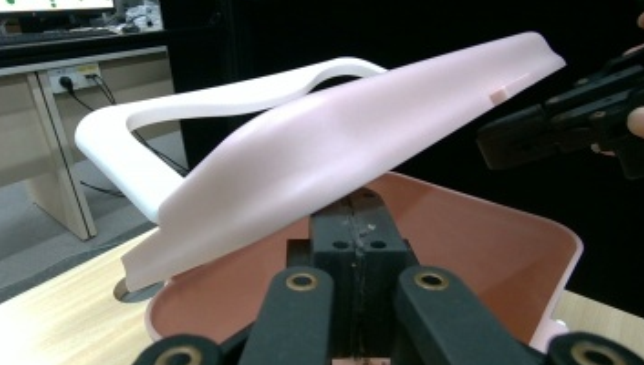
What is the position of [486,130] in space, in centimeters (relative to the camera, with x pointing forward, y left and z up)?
(25.2, -10.3, 3.3)

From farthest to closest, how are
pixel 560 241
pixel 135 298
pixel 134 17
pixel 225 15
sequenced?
pixel 134 17 → pixel 225 15 → pixel 135 298 → pixel 560 241

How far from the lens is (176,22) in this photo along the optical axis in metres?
1.202

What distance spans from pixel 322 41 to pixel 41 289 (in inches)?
34.67

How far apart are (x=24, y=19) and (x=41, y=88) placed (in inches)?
16.00

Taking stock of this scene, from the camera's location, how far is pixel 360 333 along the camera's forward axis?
0.080 meters

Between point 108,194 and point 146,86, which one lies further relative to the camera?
point 108,194

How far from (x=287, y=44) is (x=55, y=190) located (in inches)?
42.06

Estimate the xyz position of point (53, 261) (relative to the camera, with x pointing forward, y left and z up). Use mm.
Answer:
(1399, 979, -290)

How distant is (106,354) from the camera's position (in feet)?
1.038

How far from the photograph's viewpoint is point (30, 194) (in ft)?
5.859

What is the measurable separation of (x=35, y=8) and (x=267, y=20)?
96.7 cm

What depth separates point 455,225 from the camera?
304 millimetres

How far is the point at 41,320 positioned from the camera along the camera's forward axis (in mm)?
350

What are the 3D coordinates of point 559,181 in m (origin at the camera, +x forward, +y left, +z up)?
(0.705, -0.416, 0.001)

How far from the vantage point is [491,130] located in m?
0.250

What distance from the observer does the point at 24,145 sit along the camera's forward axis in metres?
1.284

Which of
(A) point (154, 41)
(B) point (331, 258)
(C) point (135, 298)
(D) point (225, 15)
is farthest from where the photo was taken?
(D) point (225, 15)

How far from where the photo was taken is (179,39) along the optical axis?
114.8 centimetres

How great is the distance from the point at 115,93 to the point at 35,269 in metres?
0.692

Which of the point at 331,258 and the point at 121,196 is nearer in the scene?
the point at 331,258

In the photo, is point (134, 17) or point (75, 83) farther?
point (134, 17)

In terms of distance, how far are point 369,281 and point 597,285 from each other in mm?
835
